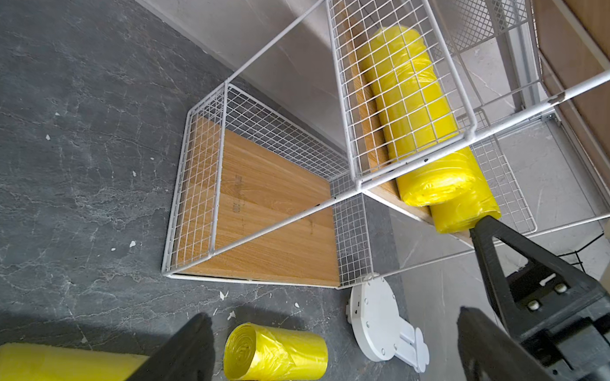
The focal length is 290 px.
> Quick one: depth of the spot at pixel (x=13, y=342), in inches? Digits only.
9
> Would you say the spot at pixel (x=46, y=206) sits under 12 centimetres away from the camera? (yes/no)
no
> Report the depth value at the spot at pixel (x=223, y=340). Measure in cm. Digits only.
35
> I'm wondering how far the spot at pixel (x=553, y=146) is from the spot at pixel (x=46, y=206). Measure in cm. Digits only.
88
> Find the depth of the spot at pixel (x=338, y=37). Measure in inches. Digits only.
10
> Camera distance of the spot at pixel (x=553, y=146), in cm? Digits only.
62
